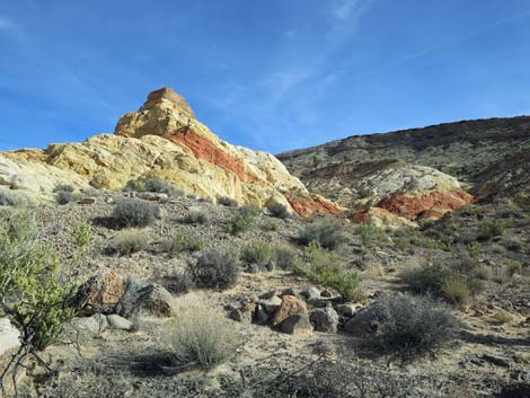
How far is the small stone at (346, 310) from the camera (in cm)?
675.4
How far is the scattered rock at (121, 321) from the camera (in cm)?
589.1
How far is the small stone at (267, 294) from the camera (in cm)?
735.5
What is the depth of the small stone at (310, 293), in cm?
766.8
